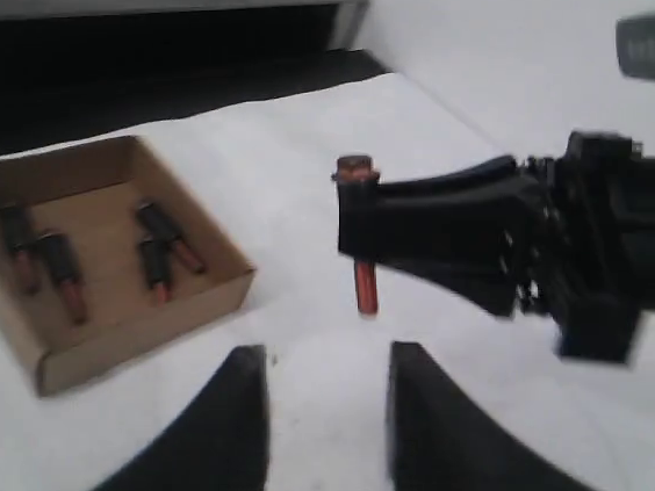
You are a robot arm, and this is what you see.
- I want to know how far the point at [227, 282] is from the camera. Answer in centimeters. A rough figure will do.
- The point at [227, 282] sits about 37 cm away.
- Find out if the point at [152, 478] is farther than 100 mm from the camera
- Nope
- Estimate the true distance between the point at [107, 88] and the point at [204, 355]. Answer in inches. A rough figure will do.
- Roughly 11 in.
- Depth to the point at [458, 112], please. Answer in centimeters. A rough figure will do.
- Looks like 68 cm.
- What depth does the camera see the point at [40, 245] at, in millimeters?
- 379 mm from the camera.
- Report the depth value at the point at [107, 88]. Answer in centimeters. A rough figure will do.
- Estimated at 51 cm.
